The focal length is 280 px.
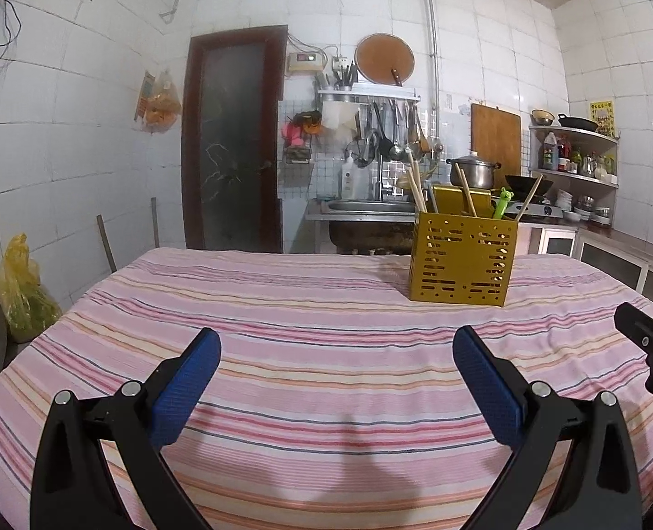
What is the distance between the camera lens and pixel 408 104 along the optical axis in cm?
143.7

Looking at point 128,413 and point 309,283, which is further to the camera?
point 309,283

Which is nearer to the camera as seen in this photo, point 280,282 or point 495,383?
point 495,383

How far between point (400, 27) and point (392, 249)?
1.459 metres

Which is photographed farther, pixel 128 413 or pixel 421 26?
pixel 421 26

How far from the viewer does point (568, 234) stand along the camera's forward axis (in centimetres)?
117.0

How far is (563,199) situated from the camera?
4.883 feet

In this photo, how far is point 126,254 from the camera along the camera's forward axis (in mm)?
1344

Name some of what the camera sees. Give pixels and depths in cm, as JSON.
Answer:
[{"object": "green frog-topped utensil", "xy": [503, 203], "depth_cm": 38.0}, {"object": "striped cloth", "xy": [317, 326], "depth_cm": 33.1}]

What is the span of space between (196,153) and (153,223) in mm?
552

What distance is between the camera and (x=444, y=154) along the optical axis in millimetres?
1553

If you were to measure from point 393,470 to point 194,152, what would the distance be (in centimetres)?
184.4

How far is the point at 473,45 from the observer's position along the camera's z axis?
4.303 feet

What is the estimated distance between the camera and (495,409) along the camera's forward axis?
0.067 m

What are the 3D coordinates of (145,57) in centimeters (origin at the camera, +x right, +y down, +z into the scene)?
(-116.5, -128.2, 113.9)

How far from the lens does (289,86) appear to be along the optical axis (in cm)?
142.0

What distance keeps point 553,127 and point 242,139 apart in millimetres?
2120

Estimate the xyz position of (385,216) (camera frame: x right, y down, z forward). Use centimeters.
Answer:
(23.5, -19.1, 110.3)
